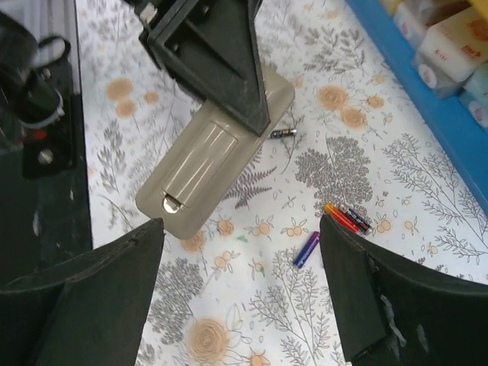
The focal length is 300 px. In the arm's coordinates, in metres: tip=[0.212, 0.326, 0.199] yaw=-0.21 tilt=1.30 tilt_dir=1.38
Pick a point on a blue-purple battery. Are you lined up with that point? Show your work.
Blue-purple battery: pixel (307, 249)
Spot straight below the gripper: (256, 277)
Error right in the image: about 0.055 m
Error up in the image: about 0.026 m
Image right, in the arm's axes = (cos(yaw), sin(yaw)) = (cos(-0.21), sin(-0.21)) = (0.978, -0.208)
Image up, in the arm's axes = (-sin(yaw), cos(yaw)) = (0.208, 0.978)
Move = error right * image right + error up * image up = 0.055 * (0.978, -0.208) + 0.026 * (0.208, 0.978) = (0.059, 0.014) m
Target = tip + move = (0.212, 0.326) + (0.059, 0.014) = (0.271, 0.340) m
Distance to move = sqrt(0.059^2 + 0.014^2) = 0.061 m
Lined up (within 0.02 m)? 0.061 >= 0.02, so no
